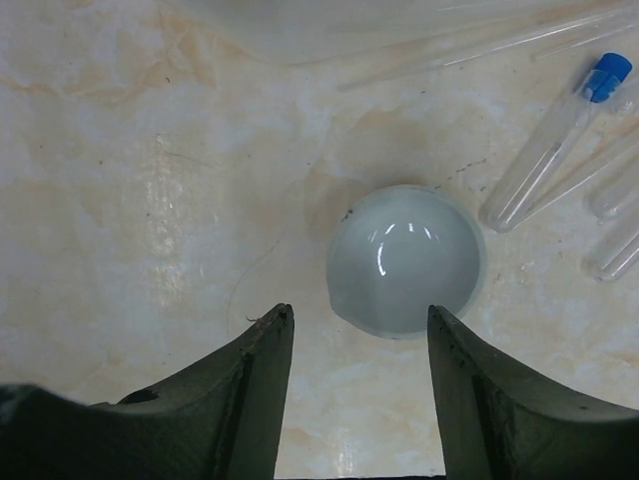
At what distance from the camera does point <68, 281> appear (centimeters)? About 20.5 centimeters.
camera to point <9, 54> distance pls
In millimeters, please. Looks like 181 millimeters.
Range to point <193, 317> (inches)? I'd estimate 8.1 inches.
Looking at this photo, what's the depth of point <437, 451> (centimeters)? It's roughly 22.1 centimeters from the lens.
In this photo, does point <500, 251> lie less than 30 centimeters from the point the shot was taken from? yep
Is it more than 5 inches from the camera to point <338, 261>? yep
